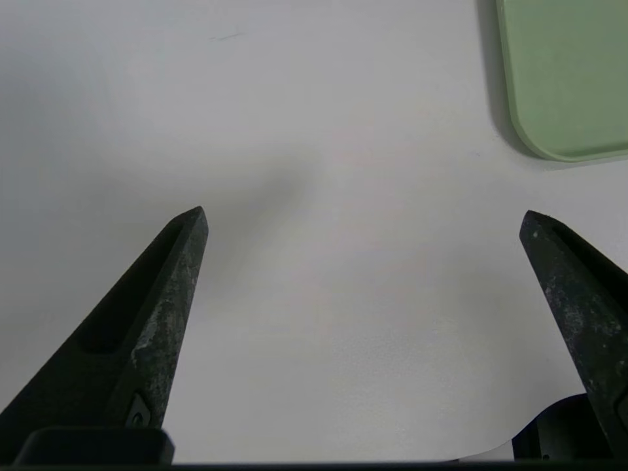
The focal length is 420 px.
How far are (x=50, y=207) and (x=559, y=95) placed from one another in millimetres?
292

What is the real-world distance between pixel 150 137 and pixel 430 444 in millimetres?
237

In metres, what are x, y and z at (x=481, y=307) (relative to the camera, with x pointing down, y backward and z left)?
(0.042, -0.243, -0.099)

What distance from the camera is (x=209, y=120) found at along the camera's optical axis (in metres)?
0.233

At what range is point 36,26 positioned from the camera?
22.7 cm

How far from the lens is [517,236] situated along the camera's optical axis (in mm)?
242

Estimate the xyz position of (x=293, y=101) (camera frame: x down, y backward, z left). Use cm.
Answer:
(-7.4, -23.4, 1.1)

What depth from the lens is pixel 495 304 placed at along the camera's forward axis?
0.798 ft

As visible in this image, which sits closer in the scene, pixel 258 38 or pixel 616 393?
pixel 616 393

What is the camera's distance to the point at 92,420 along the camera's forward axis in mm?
65

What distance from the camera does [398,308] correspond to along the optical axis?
24.1 centimetres

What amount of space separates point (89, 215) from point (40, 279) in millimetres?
43

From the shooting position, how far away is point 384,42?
236 millimetres

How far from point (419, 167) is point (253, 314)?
12.5 cm

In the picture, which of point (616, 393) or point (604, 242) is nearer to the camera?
point (616, 393)

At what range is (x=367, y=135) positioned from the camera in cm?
23.7

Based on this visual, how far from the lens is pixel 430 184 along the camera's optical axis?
0.785 ft

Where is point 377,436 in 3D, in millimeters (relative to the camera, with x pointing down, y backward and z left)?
(117, -242, -37)

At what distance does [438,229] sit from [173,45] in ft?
0.585

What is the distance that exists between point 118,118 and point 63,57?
0.042m
